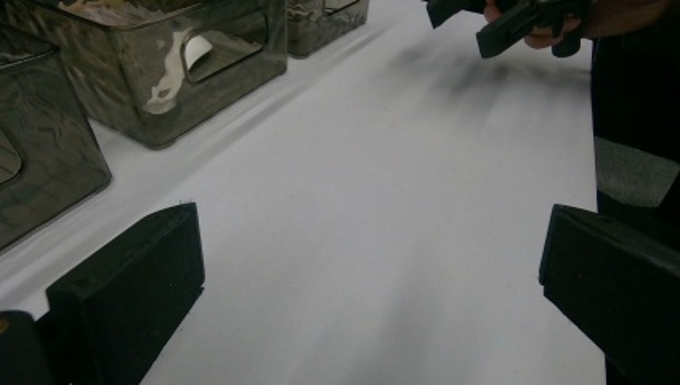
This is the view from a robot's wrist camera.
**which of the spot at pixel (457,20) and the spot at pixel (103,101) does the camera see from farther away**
The spot at pixel (457,20).

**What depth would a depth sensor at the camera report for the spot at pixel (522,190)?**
Approximately 235 mm.

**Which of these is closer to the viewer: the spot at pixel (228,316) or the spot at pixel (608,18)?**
The spot at pixel (228,316).

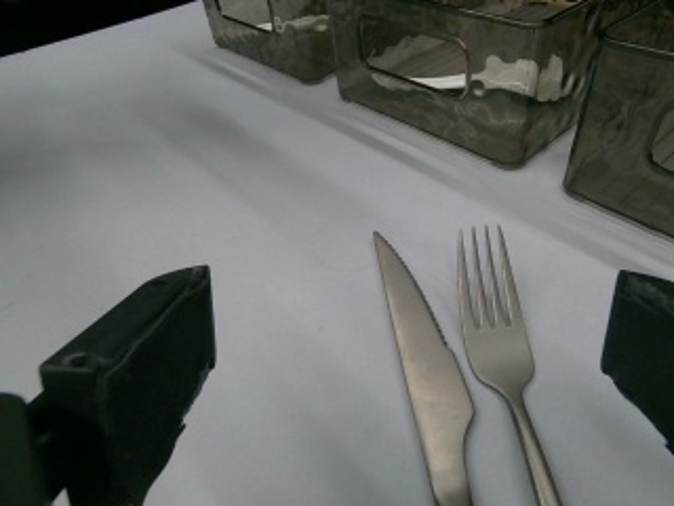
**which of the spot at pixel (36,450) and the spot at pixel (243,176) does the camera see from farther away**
The spot at pixel (243,176).

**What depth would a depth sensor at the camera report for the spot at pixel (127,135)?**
Approximately 330 mm.

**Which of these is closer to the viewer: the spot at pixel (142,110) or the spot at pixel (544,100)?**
The spot at pixel (544,100).

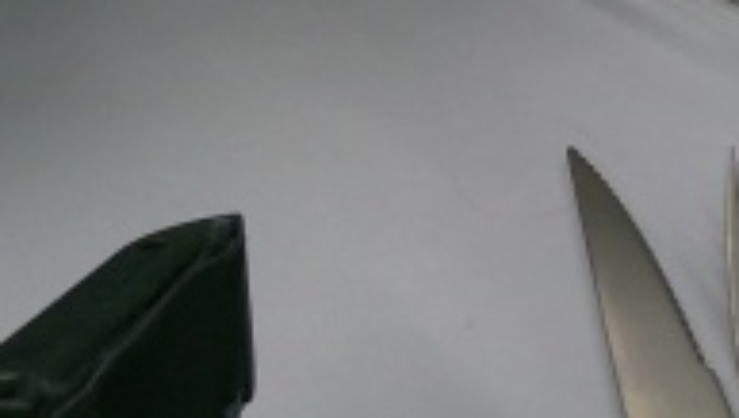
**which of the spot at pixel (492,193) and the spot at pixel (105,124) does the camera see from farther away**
The spot at pixel (105,124).

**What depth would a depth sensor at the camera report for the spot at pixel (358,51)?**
Approximately 266 mm.

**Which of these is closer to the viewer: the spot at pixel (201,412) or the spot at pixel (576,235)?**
The spot at pixel (201,412).

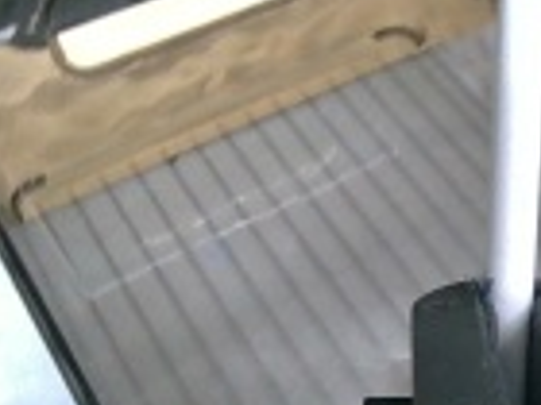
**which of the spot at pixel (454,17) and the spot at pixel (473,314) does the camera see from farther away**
The spot at pixel (454,17).

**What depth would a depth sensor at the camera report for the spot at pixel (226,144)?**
Approximately 287 mm.

